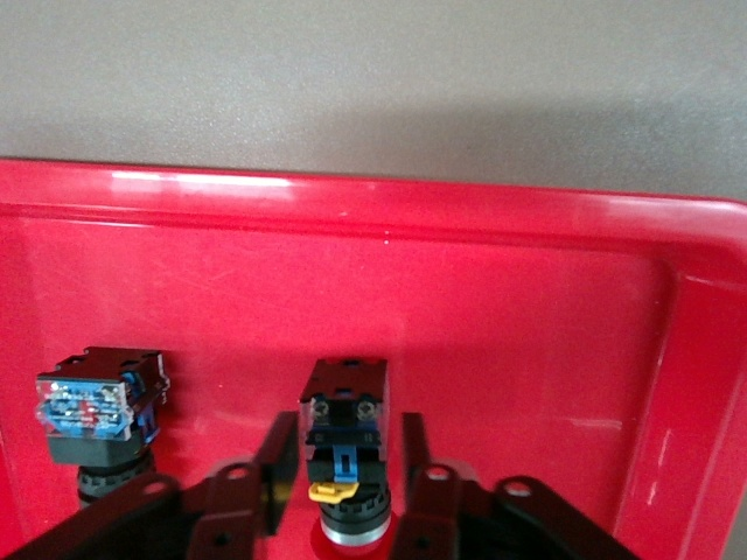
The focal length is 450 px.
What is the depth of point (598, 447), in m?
0.195
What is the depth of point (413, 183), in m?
0.138
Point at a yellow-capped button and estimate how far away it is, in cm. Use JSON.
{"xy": [328, 492], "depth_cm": 16.0}
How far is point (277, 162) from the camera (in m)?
0.168
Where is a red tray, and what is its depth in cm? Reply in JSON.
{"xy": [562, 329], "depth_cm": 18.0}
